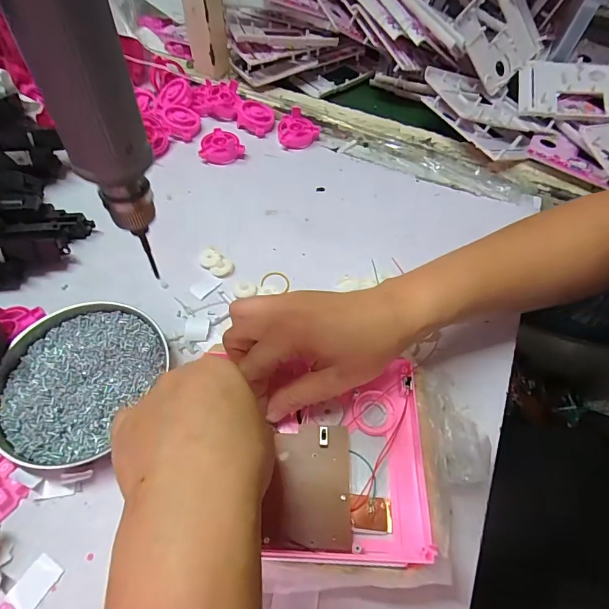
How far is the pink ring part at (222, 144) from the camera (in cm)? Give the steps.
Edges: (198, 151), (245, 151)
Physical size: about 6.0 cm
Size in the image = 245 - 198 = 47 px
Focal length: about 390 px
Distance from the camera = focal length * physical size / size in the image = 390 * 6.0 / 47 = 49.8 cm
